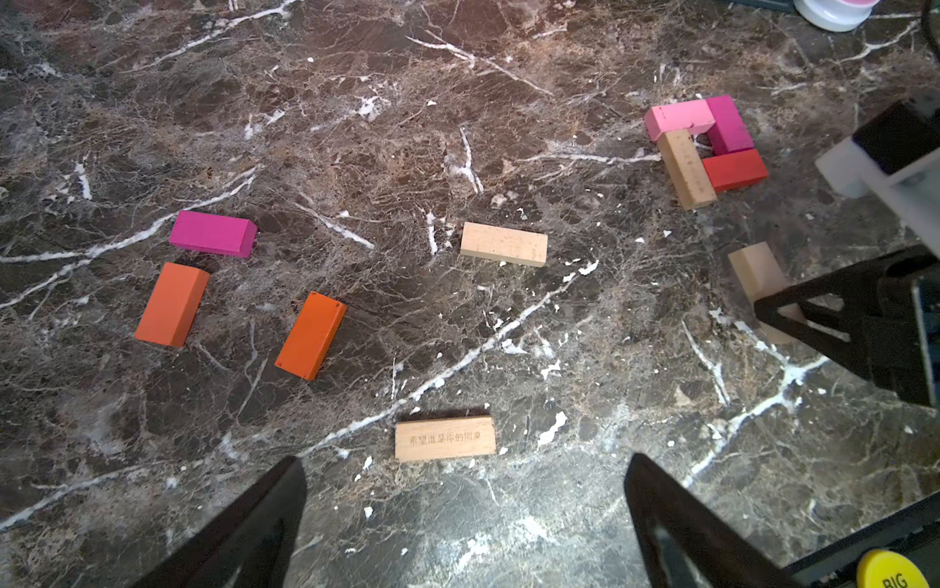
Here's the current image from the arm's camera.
Could you work out the distance between the red block located at (735, 170) and the plain tan block located at (503, 243)? Use cm.
Roughly 24.1 centimeters.
Say the depth of the dark magenta block located at (728, 126). Use cm.
33.0 centimeters from the camera.
What's the depth of the plain tan block located at (503, 243) in this frame? Use cm.
I'd estimate 28.8 centimeters.
Can you measure the desk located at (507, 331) to the printed tan block located at (444, 439)? Use cm.
Estimated: 9.5 centimeters.
